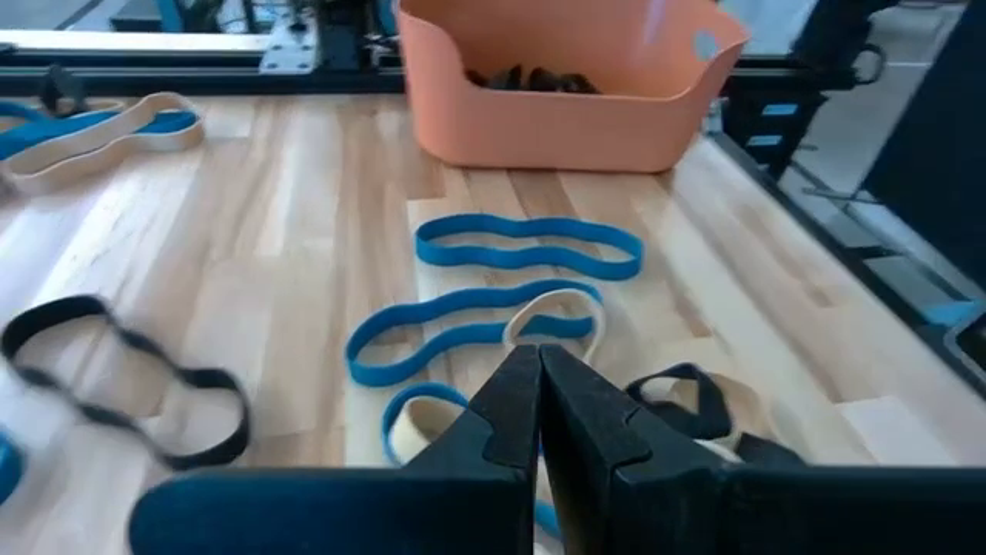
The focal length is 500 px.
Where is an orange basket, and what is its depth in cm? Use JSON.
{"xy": [655, 48], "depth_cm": 50.5}
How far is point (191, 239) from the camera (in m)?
0.338
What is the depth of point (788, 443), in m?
0.257
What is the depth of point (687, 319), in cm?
31.7
